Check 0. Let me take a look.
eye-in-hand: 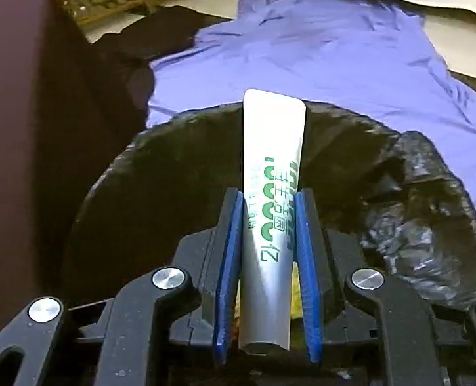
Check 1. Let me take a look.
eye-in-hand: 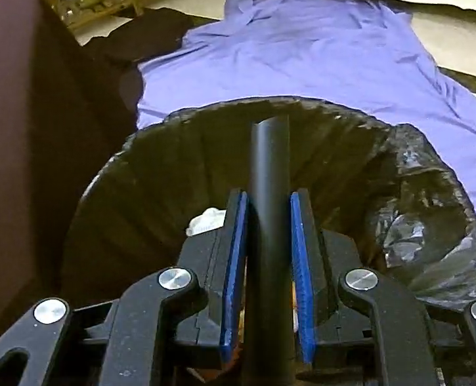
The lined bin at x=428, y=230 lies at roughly 0.259 m from the camera.
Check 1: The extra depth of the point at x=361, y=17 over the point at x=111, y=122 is 0.880 m.
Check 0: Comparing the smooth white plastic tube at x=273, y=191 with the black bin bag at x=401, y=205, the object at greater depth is the black bin bag.
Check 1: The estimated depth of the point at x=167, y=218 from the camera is 0.335 m.
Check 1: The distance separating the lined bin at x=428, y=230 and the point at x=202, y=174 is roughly 0.182 m.
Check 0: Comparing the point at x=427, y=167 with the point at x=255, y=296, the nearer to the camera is the point at x=255, y=296.
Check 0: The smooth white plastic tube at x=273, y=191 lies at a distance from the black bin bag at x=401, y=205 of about 0.197 m.
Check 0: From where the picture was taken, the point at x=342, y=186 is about 0.330 m away.
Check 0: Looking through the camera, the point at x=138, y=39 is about 1.364 m away.
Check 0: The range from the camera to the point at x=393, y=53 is 1.193 m.
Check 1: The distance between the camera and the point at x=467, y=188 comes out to 0.863 m.
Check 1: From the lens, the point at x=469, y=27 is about 1.275 m away.
